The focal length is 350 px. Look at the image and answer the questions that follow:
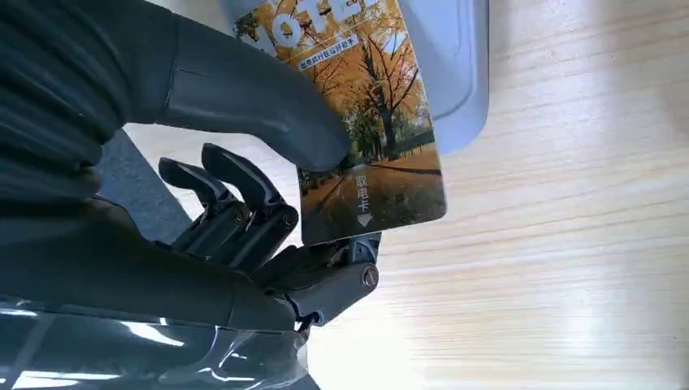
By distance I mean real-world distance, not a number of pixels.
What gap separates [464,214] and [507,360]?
13.3 cm

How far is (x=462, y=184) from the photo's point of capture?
165 mm

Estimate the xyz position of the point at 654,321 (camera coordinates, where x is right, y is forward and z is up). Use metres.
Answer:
(0.169, 0.191, -0.068)

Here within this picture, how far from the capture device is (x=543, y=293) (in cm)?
19.5

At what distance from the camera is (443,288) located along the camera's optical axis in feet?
0.688

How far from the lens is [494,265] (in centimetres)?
19.0

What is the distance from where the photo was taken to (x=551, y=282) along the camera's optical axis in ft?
0.620

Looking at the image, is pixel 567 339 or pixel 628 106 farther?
pixel 567 339

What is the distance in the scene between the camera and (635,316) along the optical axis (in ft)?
0.627

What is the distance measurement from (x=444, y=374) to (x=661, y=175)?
0.652 ft

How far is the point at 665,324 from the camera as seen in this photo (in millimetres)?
190

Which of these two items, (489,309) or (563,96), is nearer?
(563,96)

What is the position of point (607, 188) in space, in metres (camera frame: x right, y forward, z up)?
(0.113, 0.150, 0.004)

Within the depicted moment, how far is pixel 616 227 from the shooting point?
0.528 ft

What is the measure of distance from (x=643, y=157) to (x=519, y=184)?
0.151ft

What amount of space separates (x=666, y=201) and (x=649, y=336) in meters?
0.099

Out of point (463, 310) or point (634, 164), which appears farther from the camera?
point (463, 310)

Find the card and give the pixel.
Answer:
[369,138]
